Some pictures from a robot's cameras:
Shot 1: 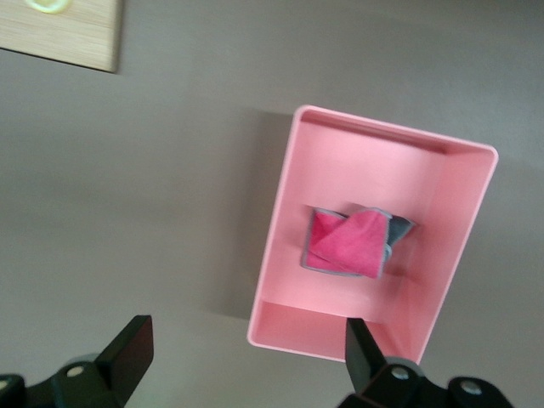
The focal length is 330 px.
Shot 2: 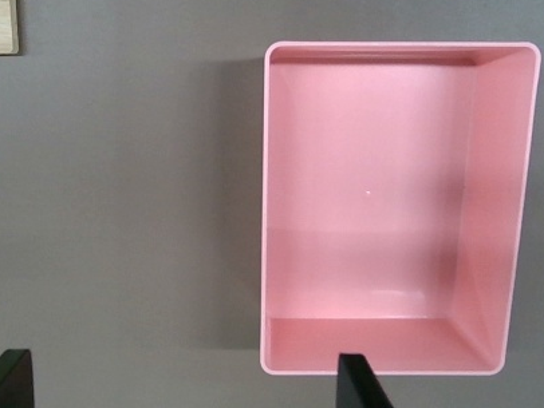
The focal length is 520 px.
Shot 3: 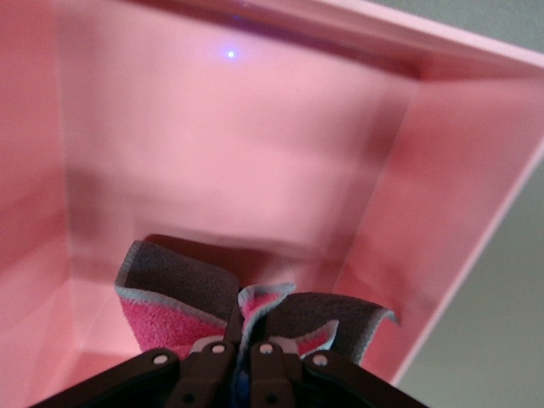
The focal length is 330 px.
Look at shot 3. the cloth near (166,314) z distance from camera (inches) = 7.0
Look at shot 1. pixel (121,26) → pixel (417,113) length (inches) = 16.6
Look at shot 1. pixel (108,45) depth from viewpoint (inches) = 17.0
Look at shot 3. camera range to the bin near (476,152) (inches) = 6.2
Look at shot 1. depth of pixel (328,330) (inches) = 19.8
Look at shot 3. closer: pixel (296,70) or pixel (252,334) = pixel (252,334)
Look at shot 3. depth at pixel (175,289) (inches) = 7.9
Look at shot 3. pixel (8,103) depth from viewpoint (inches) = 6.4
